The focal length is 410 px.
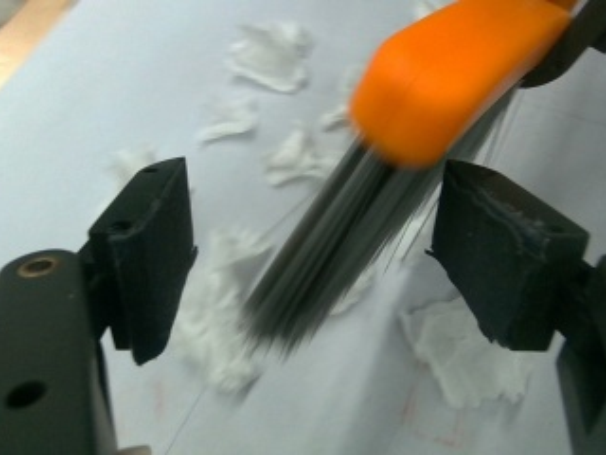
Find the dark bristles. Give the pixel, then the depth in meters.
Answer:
(334, 247), 0.119 meters

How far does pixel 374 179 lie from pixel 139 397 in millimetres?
183

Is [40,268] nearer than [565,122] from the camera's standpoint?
Yes

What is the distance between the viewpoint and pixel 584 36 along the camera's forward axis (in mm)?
126

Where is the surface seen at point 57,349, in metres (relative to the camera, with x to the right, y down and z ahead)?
(-0.035, 0.018, 0.058)

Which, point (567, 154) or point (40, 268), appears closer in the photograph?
point (40, 268)

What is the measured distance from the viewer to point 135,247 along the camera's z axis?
77 mm

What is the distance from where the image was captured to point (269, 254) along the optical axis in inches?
9.31

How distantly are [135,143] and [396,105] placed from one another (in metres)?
0.236

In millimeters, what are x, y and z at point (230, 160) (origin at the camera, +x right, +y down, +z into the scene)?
(-47, -44, 265)

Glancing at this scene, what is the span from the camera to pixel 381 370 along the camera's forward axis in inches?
7.96

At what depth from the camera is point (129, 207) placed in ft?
0.278

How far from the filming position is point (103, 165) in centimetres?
28.4

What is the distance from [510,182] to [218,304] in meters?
0.161

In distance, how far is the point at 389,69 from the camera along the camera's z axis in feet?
0.324

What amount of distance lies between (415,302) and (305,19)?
21.9cm

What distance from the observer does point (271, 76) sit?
0.926 feet
